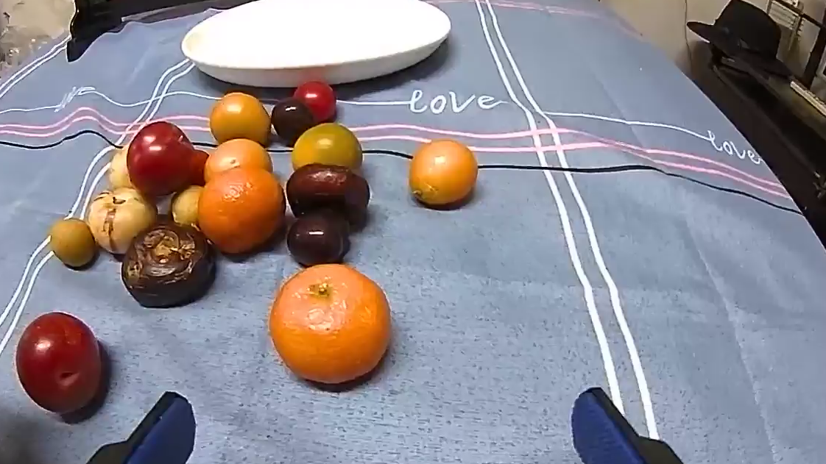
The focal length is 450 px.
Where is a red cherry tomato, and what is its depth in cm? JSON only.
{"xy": [58, 354], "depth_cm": 14.1}
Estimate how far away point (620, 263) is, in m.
0.212
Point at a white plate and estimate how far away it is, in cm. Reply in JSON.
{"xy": [308, 35], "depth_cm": 42.4}
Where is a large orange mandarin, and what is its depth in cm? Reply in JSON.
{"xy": [327, 318], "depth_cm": 15.5}
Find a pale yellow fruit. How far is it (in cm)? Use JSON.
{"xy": [185, 208], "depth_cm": 21.9}
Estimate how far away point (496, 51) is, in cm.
39.1
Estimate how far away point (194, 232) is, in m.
0.205
